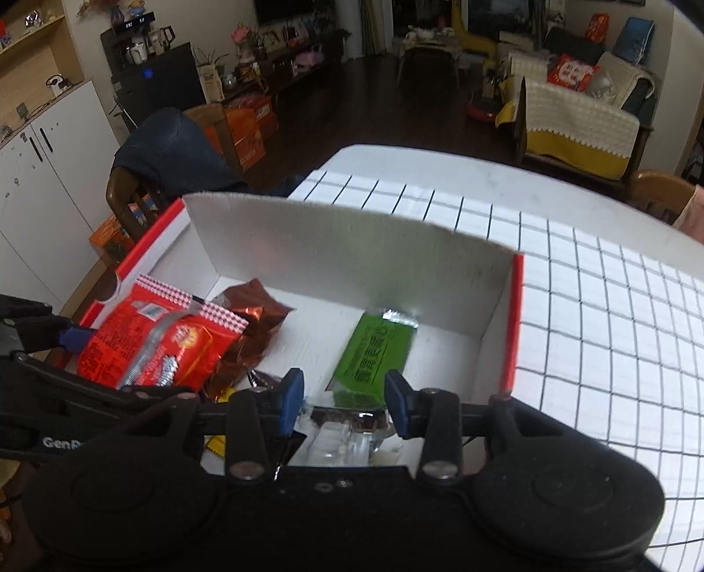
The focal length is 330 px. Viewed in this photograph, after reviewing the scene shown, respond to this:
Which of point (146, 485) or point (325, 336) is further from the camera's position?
point (325, 336)

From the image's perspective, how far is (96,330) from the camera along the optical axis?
169 millimetres

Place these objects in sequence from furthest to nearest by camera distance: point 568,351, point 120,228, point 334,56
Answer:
1. point 334,56
2. point 120,228
3. point 568,351

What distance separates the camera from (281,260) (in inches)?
11.00

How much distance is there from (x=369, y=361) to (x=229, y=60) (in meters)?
2.999

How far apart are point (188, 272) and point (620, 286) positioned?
0.464 meters

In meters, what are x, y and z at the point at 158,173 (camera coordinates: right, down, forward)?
(-0.402, -0.272, 0.586)

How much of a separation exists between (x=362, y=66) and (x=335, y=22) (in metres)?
0.860

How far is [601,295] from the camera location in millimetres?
275

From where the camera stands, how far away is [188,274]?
11.28 inches

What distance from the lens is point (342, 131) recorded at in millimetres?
2014

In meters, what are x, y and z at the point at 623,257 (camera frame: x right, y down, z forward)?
(0.350, -0.053, 0.300)

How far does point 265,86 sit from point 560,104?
218.7cm

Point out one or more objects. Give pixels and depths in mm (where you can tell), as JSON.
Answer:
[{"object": "checked cloth", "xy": [594, 308], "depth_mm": 267}, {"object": "dark jacket", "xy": [176, 149], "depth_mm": 615}, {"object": "box", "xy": [352, 255], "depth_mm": 245}, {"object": "dark snack", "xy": [348, 431]}, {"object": "brown foil packet", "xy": [255, 325], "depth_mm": 232}, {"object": "green packet", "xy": [374, 352], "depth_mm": 234}]

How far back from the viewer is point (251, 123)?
1.737 meters

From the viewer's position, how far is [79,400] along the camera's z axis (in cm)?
9.0

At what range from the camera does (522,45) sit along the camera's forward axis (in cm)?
263.5

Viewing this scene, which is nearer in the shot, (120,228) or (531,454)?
(531,454)
